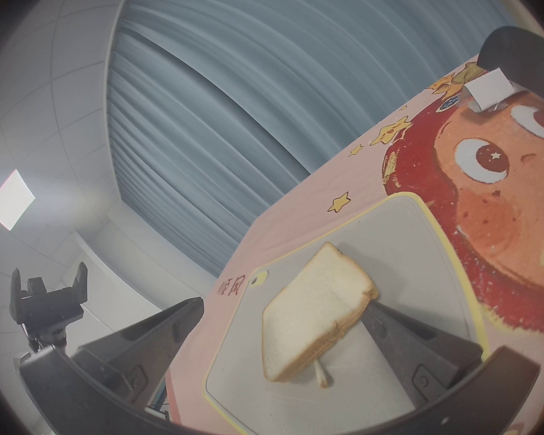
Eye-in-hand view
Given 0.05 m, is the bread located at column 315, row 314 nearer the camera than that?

no

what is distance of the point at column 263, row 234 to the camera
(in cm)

In this image, the depth of the point at column 263, row 234 is roughly 40.0 cm.

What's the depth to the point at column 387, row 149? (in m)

The camera is separated from the point at column 387, row 149 by 0.187 m.

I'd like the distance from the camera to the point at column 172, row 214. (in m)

In camera coordinates, the point at column 172, row 214 has a depth of 2.087 m.

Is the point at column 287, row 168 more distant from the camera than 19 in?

yes

